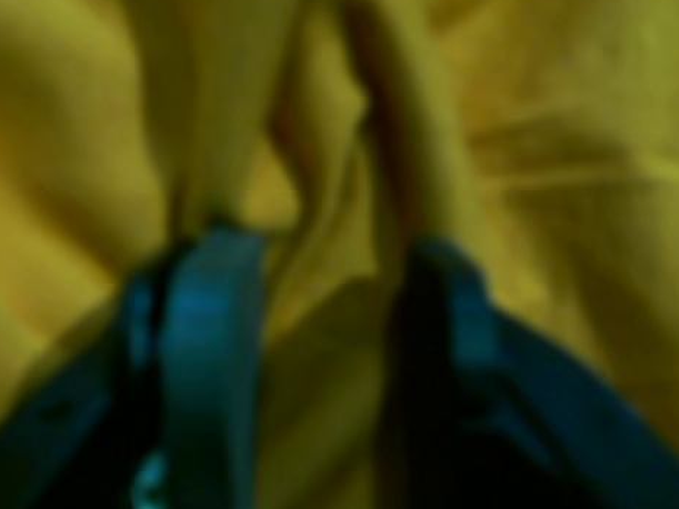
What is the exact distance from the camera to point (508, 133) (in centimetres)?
12.3

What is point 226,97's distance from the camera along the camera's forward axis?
0.106 metres

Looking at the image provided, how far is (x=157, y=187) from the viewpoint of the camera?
109 millimetres

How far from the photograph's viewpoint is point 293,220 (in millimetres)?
112

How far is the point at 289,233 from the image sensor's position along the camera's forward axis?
0.112m

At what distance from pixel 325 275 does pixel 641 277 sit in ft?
0.152

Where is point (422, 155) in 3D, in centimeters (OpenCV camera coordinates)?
(1.1, -1.3, 11.3)

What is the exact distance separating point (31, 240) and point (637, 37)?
0.093 metres

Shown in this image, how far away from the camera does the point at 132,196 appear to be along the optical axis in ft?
0.352

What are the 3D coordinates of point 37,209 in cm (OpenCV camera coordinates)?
(-4.0, -0.6, 10.8)

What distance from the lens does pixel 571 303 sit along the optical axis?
0.398 feet

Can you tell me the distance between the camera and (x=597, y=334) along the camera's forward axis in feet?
0.395

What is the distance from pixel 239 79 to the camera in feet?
0.350

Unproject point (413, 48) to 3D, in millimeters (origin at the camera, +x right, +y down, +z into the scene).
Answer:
(10, -28, 114)
